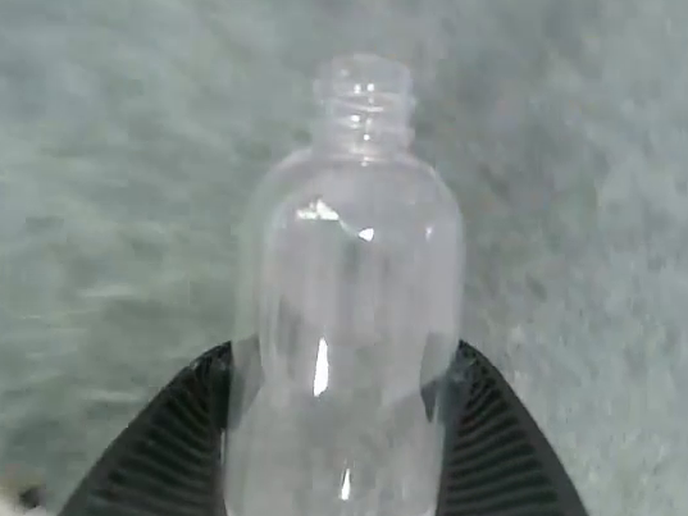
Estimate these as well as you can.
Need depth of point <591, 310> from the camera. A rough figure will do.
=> roughly 10 inches
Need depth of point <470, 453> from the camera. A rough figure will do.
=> roughly 4 inches
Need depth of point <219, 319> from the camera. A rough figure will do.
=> roughly 9 inches
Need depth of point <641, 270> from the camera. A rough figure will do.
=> roughly 10 inches
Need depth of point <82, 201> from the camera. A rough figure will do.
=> roughly 8 inches
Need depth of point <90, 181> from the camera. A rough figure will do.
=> roughly 8 inches
